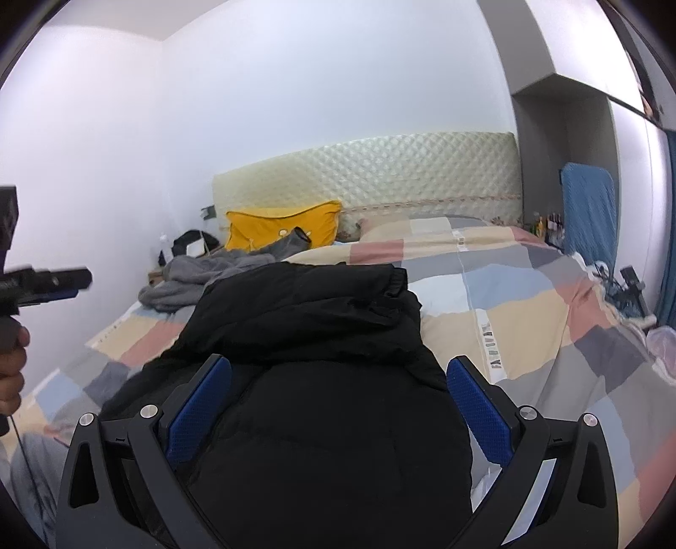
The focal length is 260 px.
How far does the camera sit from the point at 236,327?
394 millimetres

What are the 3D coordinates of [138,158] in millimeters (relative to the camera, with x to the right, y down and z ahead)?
(-1311, -824, 1212)

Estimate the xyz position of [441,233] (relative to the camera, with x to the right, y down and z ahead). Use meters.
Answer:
(0.400, -0.185, 0.909)

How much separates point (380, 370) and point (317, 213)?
94.3 centimetres

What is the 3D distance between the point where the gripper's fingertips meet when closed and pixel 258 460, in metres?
0.179

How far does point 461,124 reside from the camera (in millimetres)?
1038

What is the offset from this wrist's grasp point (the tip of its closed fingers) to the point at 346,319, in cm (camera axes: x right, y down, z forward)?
(1.5, 1.7, 24.8)

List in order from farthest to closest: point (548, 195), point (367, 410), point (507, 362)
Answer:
1. point (548, 195)
2. point (507, 362)
3. point (367, 410)

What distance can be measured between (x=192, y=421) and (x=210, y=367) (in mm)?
27

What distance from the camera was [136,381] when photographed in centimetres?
35.0

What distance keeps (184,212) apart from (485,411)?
198.3 centimetres

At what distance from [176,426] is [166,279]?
1.111 metres

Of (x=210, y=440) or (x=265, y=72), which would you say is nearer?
(x=210, y=440)

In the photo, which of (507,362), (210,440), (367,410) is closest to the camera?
(210,440)

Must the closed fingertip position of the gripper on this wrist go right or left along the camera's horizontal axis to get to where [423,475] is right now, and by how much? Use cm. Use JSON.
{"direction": "right", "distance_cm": 8.8}

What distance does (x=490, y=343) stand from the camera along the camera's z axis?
0.409m

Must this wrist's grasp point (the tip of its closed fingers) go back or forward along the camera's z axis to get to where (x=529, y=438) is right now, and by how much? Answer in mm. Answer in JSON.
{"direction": "back", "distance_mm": 80}

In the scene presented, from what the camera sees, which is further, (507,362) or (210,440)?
(507,362)

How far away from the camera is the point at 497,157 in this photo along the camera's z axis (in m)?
0.993

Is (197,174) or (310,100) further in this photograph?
(197,174)

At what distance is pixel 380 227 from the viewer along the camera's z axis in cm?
106.5

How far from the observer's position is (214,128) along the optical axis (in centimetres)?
132.1

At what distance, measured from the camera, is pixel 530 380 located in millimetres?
290

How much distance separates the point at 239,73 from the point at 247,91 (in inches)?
6.83

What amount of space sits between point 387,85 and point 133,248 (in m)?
1.745

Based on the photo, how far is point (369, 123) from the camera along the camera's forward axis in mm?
1146

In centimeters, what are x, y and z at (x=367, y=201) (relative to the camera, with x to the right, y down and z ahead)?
(16.1, -39.8, 123.2)
